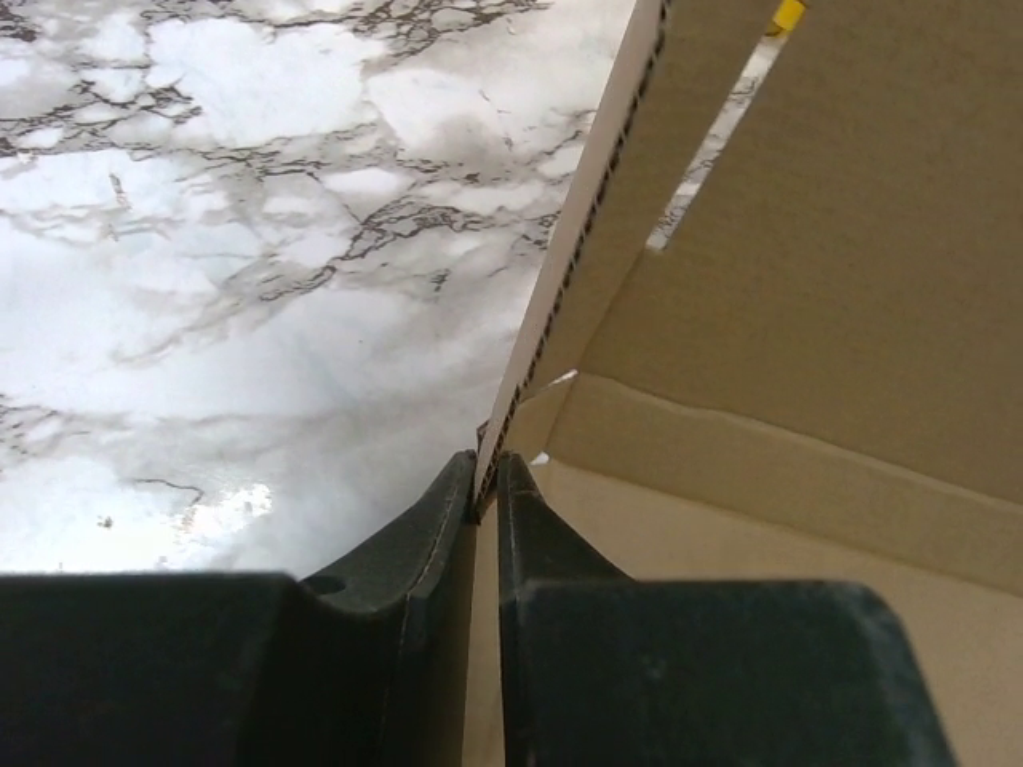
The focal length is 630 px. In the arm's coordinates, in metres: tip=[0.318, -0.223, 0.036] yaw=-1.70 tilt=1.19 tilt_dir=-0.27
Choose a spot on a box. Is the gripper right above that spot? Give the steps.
Box: pixel (779, 392)
Going straight down, the gripper lands at: (467, 482)
Error right in the image ≈ 0.069 m
Error up in the image ≈ 0.019 m
Image right, in the arm's axes = (cos(yaw), sin(yaw)) = (cos(-1.70), sin(-1.70)) = (-0.129, -0.992)
Image up, in the arm's axes = (-sin(yaw), cos(yaw)) = (0.992, -0.129)
Move = error right * image right + error up * image up = 0.069 * (-0.129, -0.992) + 0.019 * (0.992, -0.129) = (0.010, -0.071) m
Target = tip + move = (0.318, -0.223) + (0.010, -0.071) = (0.328, -0.294) m
Distance to move = sqrt(0.010^2 + (-0.071)^2) = 0.072 m
Lined up (within 0.02 m)? 0.072 >= 0.02, so no
